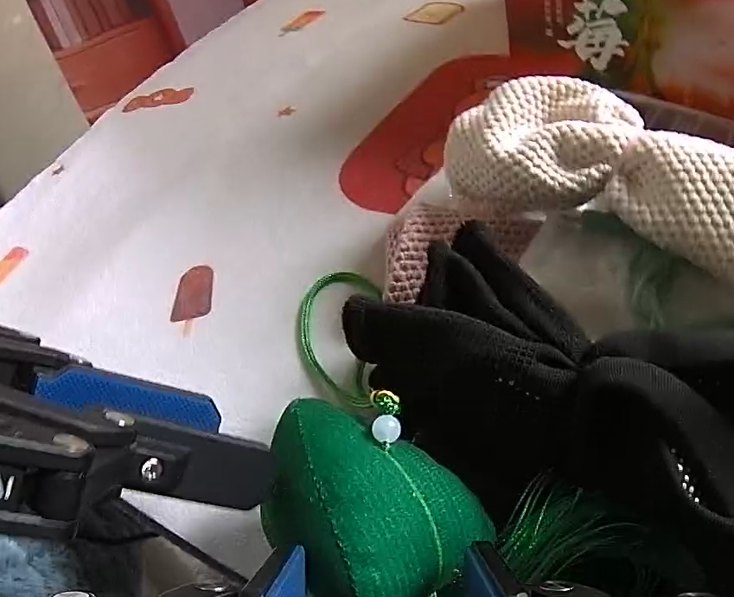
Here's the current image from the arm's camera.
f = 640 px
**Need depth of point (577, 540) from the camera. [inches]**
7.0 in

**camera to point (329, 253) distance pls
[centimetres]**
31.2 cm

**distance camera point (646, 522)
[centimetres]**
16.6 cm

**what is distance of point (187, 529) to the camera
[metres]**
0.224 m

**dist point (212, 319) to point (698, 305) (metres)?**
0.210 m

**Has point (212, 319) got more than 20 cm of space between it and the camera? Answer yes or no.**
Yes

